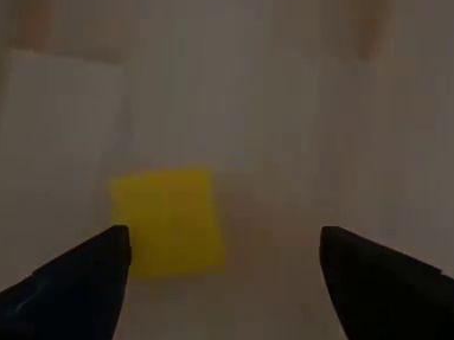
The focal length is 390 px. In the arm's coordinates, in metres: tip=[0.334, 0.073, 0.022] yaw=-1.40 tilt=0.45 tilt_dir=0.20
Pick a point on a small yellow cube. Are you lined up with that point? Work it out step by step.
Small yellow cube: at (166, 219)
Where the gripper would land: (227, 241)
Error right in the picture ≈ -0.018 m
Error up in the picture ≈ 0.006 m
Picture right, in the arm's axes = (cos(yaw), sin(yaw)) = (cos(-1.40), sin(-1.40)) = (0.170, -0.985)
Picture up, in the arm's axes = (-sin(yaw), cos(yaw)) = (0.985, 0.170)
Move = error right * picture right + error up * picture up = -0.018 * (0.170, -0.985) + 0.006 * (0.985, 0.170) = (0.003, 0.019) m
Target = tip + move = (0.334, 0.073) + (0.003, 0.019) = (0.337, 0.092) m
Distance to move = sqrt(0.003^2 + 0.019^2) = 0.019 m
Lined up (within 0.02 m)? 0.019 < 0.02, so yes
